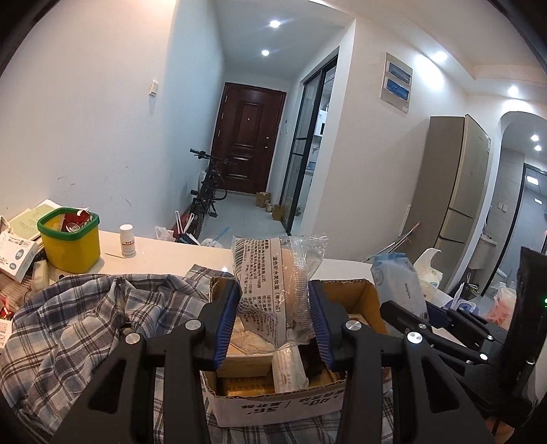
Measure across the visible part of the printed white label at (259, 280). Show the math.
Physical span ≈ 6.0 cm
Edges: (257, 239), (263, 338)
Span in the image = sqrt((263 - 257)^2 + (338 - 239)^2) = 99 px
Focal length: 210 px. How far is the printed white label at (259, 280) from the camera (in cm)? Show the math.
Distance from the camera = focal length * physical span / span in the image = 210 * 6.0 / 99 = 12.7 cm
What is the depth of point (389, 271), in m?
0.170
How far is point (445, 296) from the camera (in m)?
0.444
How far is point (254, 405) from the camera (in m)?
0.110
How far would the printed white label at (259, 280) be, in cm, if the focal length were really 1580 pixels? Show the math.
Distance from the camera = focal length * physical span / span in the image = 1580 * 6.0 / 99 = 95.8 cm
